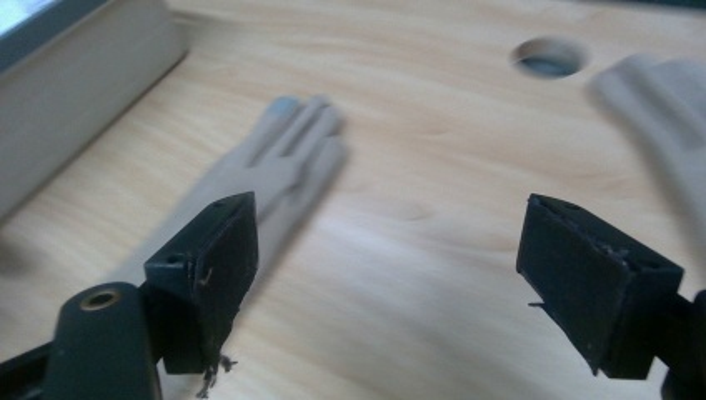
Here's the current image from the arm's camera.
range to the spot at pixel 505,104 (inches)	9.9
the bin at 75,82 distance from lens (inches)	10.2
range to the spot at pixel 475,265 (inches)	7.4
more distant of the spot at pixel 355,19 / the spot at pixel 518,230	spot at pixel 355,19
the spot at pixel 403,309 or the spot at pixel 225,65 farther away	spot at pixel 225,65
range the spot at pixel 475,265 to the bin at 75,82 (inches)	11.7
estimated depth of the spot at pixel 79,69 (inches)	10.2
